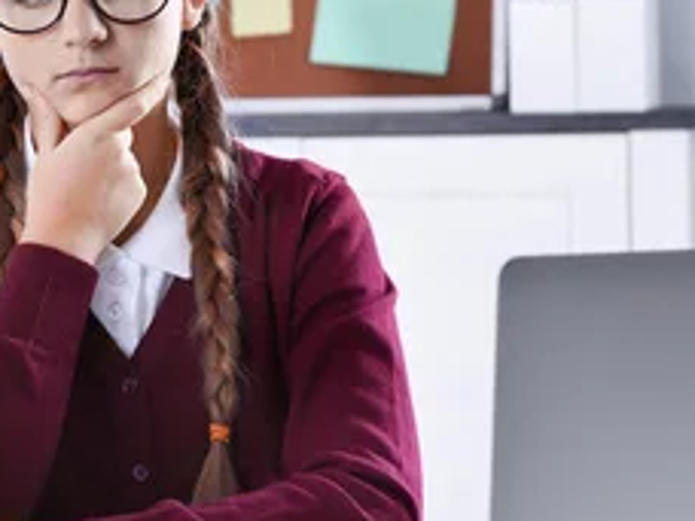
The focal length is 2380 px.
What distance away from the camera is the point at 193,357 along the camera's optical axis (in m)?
1.88

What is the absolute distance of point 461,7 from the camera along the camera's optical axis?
12.9 feet

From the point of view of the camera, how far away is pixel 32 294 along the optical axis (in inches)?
69.8

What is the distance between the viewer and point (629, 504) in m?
1.23

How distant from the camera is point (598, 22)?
3.66m

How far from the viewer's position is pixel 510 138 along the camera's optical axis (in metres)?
3.58

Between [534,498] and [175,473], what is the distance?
0.72m

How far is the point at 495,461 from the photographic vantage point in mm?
1199

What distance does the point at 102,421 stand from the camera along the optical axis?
74.4 inches

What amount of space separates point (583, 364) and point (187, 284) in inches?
28.7

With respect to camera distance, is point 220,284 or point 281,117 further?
point 281,117

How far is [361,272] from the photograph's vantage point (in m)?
1.91

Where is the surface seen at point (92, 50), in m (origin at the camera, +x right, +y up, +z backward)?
(-0.19, 0.16, -1.80)

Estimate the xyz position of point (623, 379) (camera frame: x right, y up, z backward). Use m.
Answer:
(0.14, -0.06, -1.22)

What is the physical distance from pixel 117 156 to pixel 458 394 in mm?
1846

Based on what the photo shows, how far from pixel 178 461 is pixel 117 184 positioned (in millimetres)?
230

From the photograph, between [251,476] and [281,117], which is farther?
[281,117]

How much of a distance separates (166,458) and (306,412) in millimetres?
140

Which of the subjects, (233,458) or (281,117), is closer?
(233,458)

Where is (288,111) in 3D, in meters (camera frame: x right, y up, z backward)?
(-0.10, 0.25, -3.94)

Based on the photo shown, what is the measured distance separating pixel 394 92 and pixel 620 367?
2.78m
